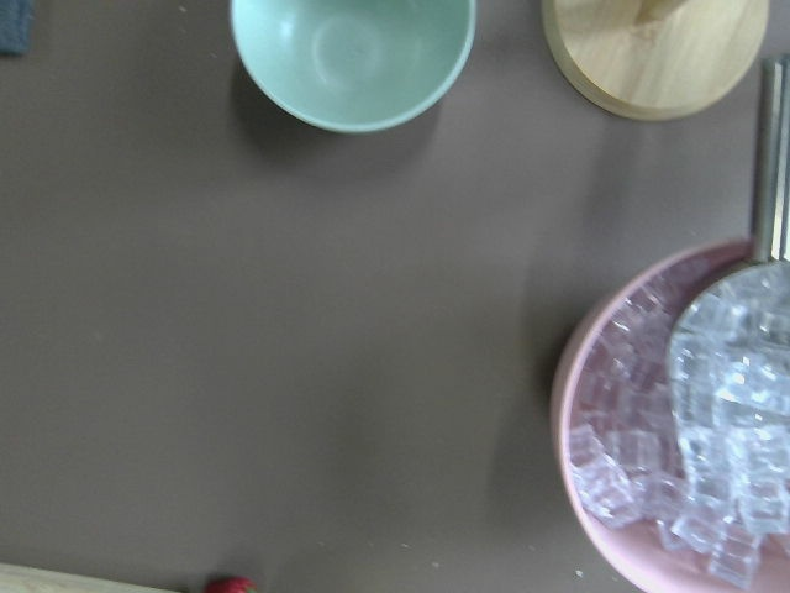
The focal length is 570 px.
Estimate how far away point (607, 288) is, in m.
0.386
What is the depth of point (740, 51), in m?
0.377
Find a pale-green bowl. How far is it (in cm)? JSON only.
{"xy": [347, 64], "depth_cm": 36.8}
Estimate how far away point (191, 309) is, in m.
0.373
